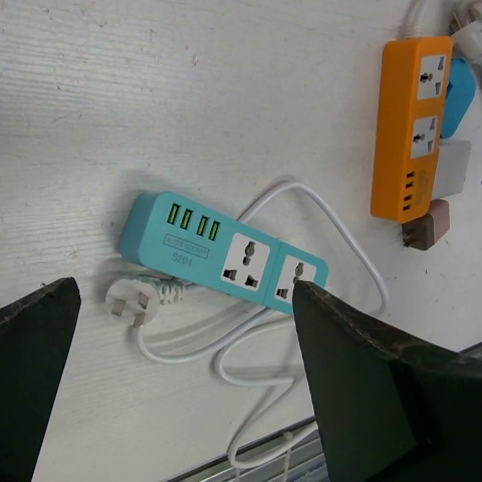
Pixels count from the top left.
How should I move, left or right, to get my gripper in line with the orange plastic power strip near (417, 64)?
right

Is the orange plastic power strip near (417, 64) beyond where the jaws end up after a 10 centimetres advance along their pointing direction?
yep

